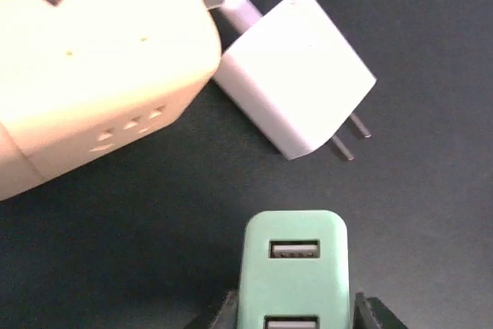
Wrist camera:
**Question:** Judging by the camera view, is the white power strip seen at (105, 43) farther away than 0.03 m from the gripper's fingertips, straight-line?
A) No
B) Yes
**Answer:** B)

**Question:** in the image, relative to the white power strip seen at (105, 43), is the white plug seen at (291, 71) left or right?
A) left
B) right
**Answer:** B)

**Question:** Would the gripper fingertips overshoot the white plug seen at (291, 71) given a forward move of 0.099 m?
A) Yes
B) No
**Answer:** A)

